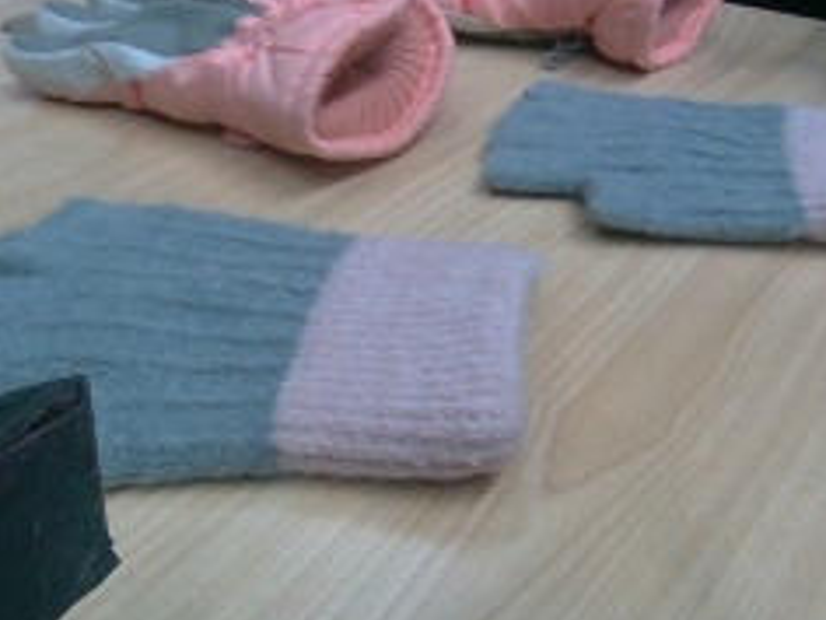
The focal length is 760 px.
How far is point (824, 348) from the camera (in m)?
0.197
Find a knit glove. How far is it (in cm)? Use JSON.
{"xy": [285, 348], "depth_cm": 18.3}
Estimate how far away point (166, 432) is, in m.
0.167
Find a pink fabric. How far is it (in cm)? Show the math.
Pixel: (400, 394)
Opposite edges: (297, 351), (524, 368)
Size in pixels = sqrt((524 - 297)**2 + (368 - 351)**2) = 228 px
Physical size ~ 5.4 cm
Distance = focal length * physical size / size in pixels = 760 * 5.4 / 228 = 18.0 cm
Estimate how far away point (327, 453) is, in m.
0.163
